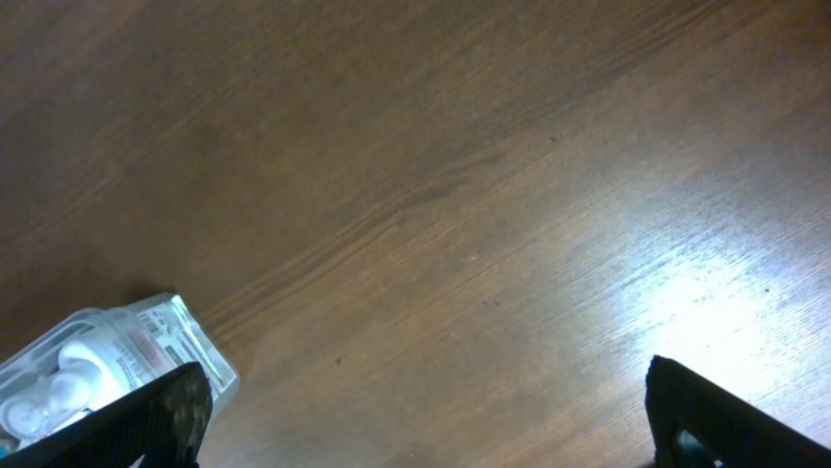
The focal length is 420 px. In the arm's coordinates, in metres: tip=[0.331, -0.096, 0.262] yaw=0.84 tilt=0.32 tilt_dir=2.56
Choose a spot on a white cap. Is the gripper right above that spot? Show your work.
White cap: pixel (39, 408)
Going straight down, the gripper lands at: (428, 236)
Offset right in the image ≈ -0.255 m
Offset up in the image ≈ -0.104 m
Image right, in the arm's axes = (cos(yaw), sin(yaw)) = (cos(0.84), sin(0.84)) = (0.667, 0.745)
Image up, in the arm's axes = (-sin(yaw), cos(yaw)) = (-0.745, 0.667)
Move = offset right * image right + offset up * image up = -0.255 * (0.667, 0.745) + (-0.104) * (-0.745, 0.667) = (-0.093, -0.259) m
Target = tip + move = (0.331, -0.096) + (-0.093, -0.259) = (0.238, -0.355) m
Length of the move = sqrt((-0.093)^2 + (-0.259)^2) = 0.275 m
Lined up (within 0.02 m)? 0.275 >= 0.02, so no
